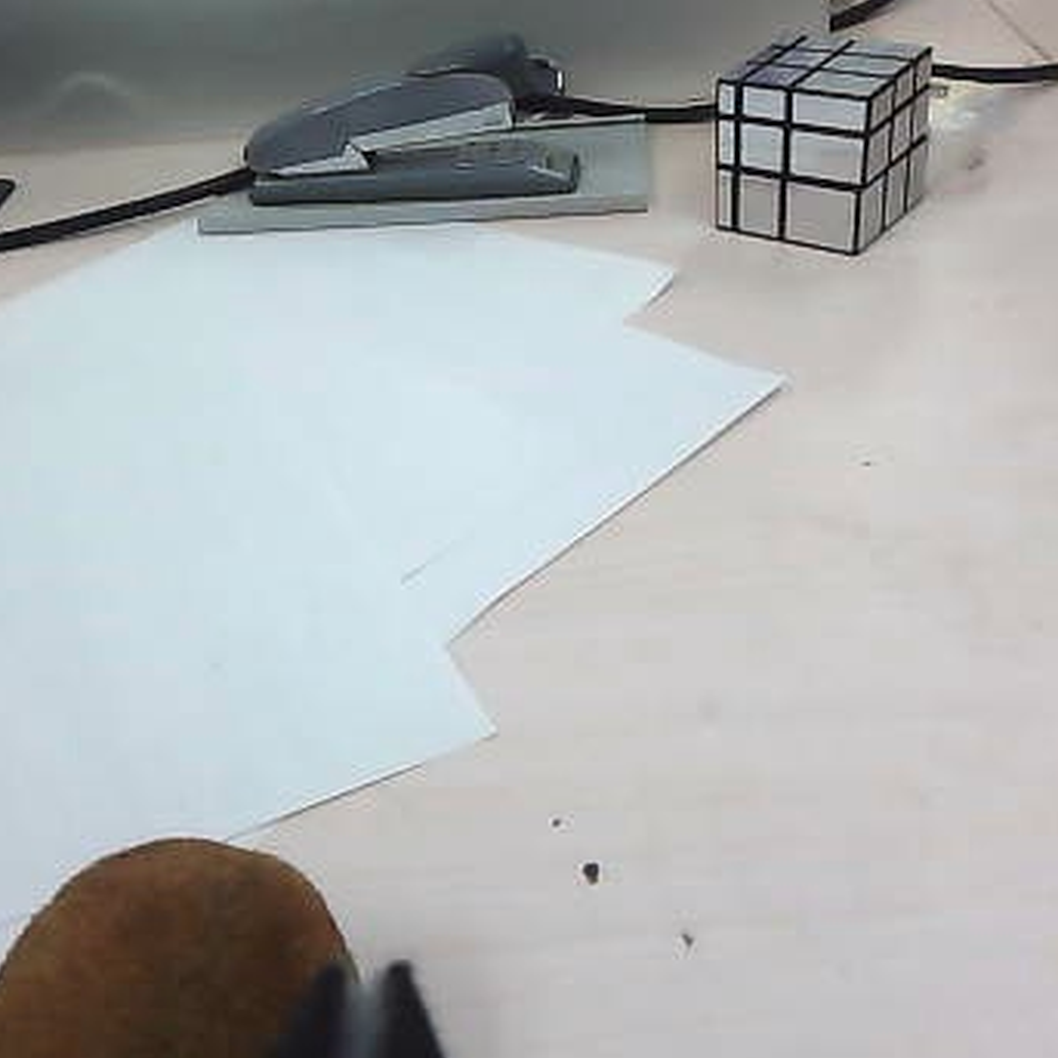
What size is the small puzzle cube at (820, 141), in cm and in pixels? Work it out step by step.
Physical size ≈ 7.5 cm
Opposite edges: (816, 244), (826, 37)
Size in the image = √((826 - 816)² + (244 - 37)²) = 207 px
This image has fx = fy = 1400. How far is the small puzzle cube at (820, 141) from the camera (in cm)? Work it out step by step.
Depth = focal length · physical size / size in the image = 1400 · 7.5 / 207 = 50.7 cm
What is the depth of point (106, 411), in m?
0.447
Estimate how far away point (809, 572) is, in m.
0.347
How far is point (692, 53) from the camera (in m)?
0.628
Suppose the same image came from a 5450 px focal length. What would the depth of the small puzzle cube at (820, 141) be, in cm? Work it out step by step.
Depth = focal length · physical size / size in the image = 5450 · 7.5 / 207 = 197.5 cm
